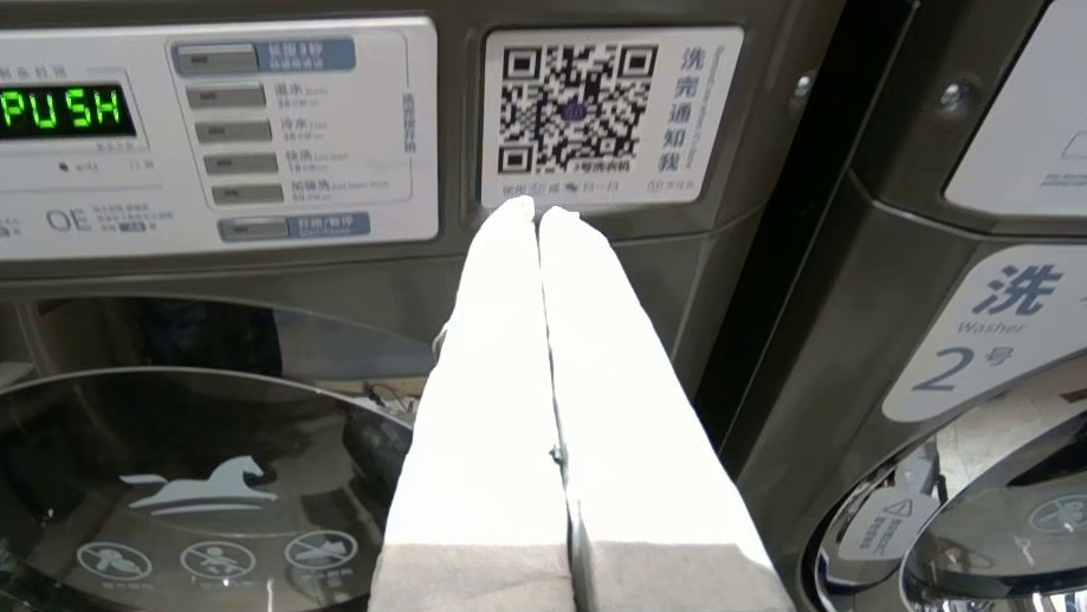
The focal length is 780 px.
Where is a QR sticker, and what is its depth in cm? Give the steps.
Position in the image: (578, 113)
Endpoints: (483, 118), (722, 118)
Apparent size = 722 − 483 = 239 px
True size ≈ 10.0 cm
Depth = focal length × true size / apparent size = 780 × 10.0 / 239 = 32.6 cm
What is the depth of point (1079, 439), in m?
0.54
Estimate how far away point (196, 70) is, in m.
0.28
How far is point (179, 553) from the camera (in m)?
0.56
